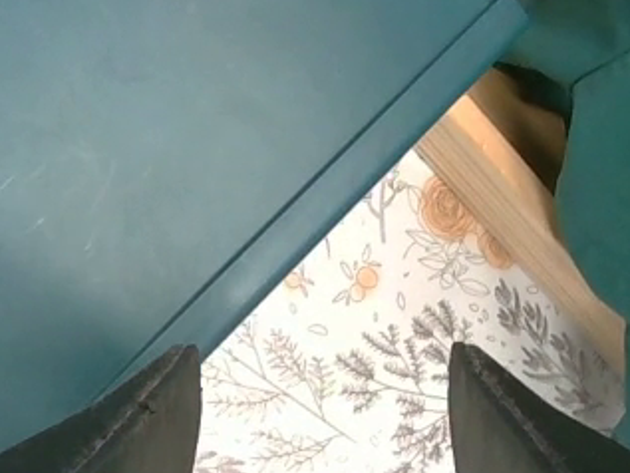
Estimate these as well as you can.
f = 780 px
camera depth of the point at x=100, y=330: 8.3 inches
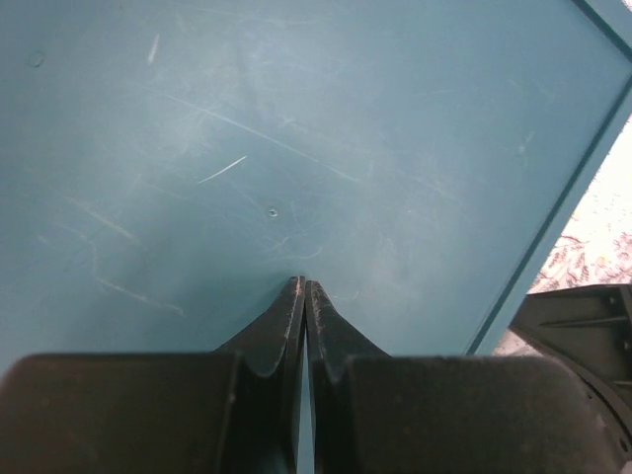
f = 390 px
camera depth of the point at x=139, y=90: 5.0 inches
